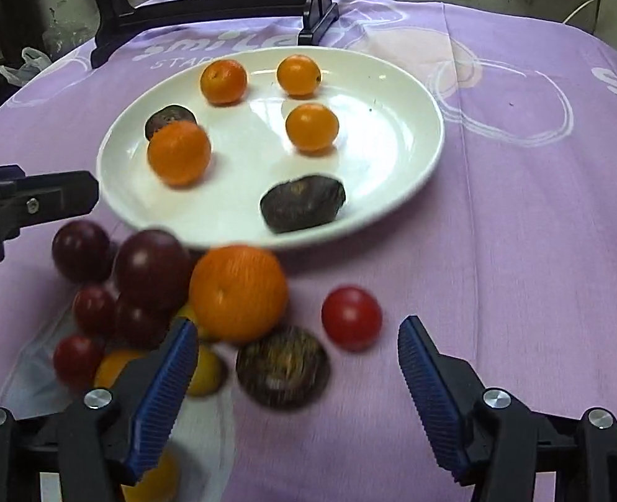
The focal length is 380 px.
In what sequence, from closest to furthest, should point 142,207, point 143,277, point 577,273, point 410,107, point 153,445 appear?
point 153,445 < point 143,277 < point 577,273 < point 142,207 < point 410,107

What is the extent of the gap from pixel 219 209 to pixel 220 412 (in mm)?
127

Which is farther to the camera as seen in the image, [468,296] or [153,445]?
[468,296]

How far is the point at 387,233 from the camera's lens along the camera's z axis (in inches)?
8.89

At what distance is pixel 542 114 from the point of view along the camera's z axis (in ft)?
0.917

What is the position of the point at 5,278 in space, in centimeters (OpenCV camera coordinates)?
(-23.0, 2.5, 22.5)

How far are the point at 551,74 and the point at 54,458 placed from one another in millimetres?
471

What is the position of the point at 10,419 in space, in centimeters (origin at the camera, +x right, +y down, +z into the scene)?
(-6.8, 4.0, 6.2)

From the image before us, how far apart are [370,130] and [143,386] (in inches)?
10.00

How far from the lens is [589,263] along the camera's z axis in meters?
0.190

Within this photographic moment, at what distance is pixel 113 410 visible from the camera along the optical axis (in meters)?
0.072

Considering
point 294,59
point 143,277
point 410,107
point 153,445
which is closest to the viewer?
point 153,445

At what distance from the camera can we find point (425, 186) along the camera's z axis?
245 mm

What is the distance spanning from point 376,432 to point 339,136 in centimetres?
20.9

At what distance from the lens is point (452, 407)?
0.078 m

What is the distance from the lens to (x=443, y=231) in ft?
0.727

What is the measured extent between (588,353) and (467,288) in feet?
0.263

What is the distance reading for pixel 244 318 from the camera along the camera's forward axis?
0.508 ft

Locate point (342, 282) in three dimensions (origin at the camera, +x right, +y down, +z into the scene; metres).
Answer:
(0.018, 0.017, 0.207)

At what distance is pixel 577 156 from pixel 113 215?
0.363 m

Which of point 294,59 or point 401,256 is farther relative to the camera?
point 294,59

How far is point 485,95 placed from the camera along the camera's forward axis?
0.993 ft
